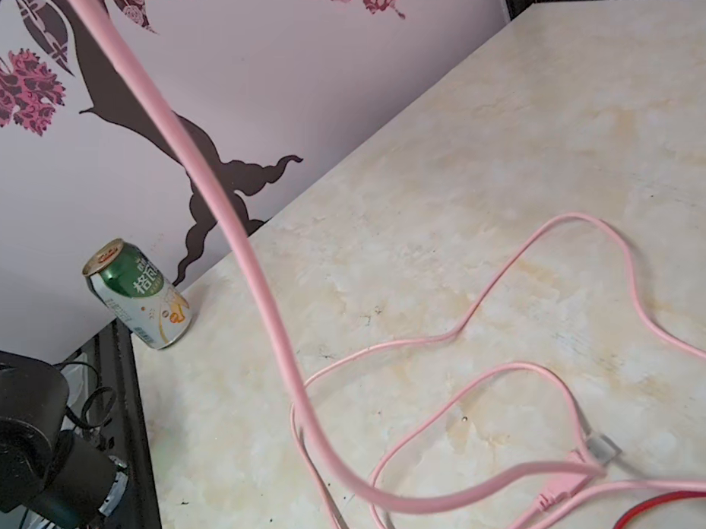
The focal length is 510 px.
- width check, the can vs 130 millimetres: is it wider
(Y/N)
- N
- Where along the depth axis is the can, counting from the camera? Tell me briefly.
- 535 millimetres.
